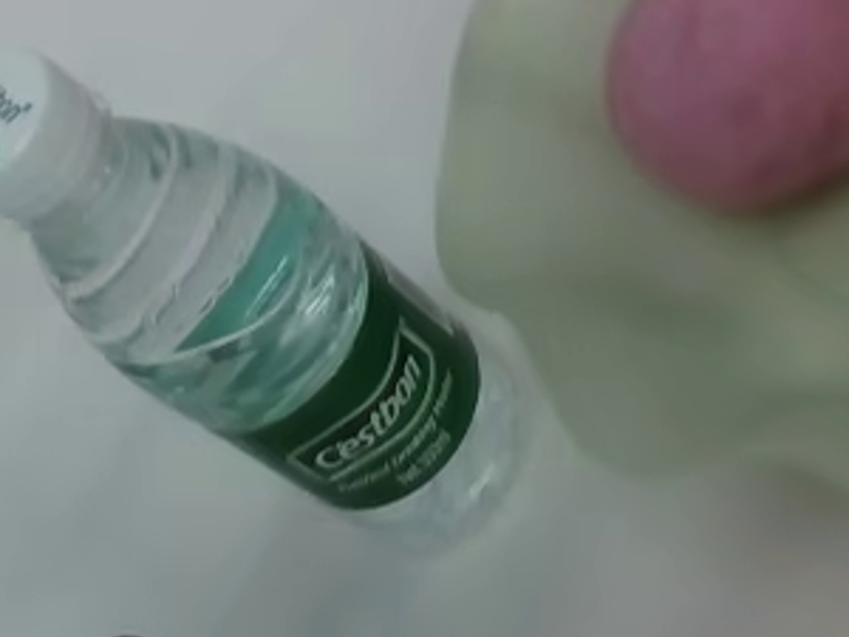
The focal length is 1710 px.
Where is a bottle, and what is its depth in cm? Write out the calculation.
Pixel: (244, 335)
Endpoints: (152, 397), (304, 189)
Apparent size = sqrt((304 - 152)^2 + (397 - 189)^2) = 258 px
Real size ≈ 5.8 cm
Depth = focal length * real size / apparent size = 1710 * 5.8 / 258 = 38.4 cm
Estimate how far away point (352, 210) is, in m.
0.518
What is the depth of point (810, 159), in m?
0.394
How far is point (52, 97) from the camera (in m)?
0.331
